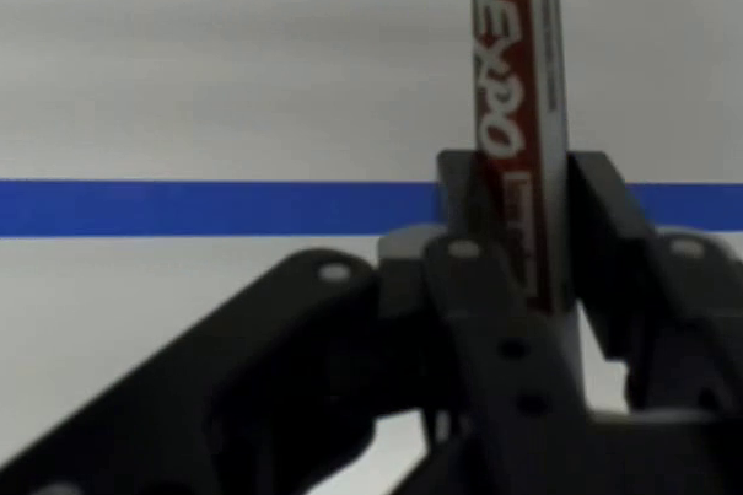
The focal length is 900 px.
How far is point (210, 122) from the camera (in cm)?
31.2
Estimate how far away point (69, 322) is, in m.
0.340
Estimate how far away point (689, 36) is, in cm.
33.4
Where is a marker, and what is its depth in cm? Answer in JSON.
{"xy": [516, 22], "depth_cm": 16.1}
